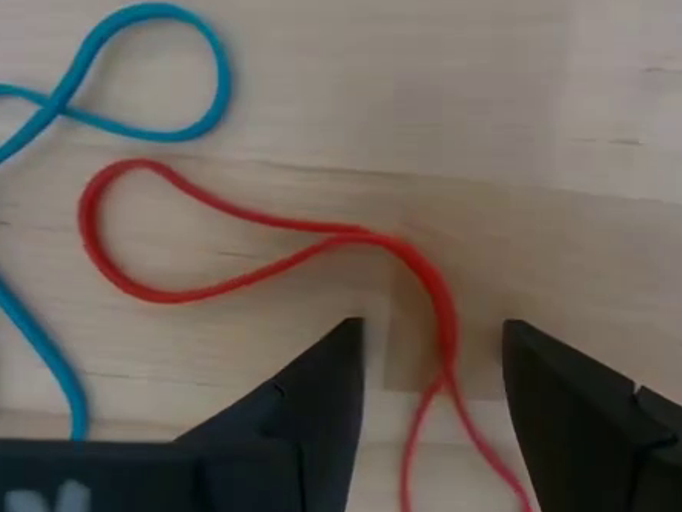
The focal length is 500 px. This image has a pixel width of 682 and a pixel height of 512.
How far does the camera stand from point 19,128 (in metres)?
0.10

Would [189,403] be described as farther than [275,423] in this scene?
Yes

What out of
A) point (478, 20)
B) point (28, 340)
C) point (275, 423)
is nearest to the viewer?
point (275, 423)

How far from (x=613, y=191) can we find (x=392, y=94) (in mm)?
48

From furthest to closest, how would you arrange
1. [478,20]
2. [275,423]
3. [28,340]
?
1. [28,340]
2. [478,20]
3. [275,423]

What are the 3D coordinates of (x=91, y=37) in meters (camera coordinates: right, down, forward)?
(-0.047, -0.041, 0.097)

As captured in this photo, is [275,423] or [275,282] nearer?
[275,423]

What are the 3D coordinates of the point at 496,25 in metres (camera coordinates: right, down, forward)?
(0.029, -0.043, 0.091)

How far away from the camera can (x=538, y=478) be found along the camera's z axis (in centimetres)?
8.4

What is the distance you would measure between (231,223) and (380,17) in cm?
5.0

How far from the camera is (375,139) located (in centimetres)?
9.7

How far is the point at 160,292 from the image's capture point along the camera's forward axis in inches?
4.24

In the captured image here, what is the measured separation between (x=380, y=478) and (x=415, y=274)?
48mm

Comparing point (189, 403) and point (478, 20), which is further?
point (189, 403)

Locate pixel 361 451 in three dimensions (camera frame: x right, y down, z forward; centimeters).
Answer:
(0.5, 4.4, 11.1)

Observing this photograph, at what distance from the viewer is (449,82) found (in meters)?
0.09

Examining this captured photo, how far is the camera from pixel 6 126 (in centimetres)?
10.4

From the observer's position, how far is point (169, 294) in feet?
0.35

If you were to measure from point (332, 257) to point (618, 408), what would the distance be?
0.06 m

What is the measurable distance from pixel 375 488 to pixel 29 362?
3.24 inches

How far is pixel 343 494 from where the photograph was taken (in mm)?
85

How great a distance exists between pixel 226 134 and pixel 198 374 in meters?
0.05

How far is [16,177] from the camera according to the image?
0.11 metres
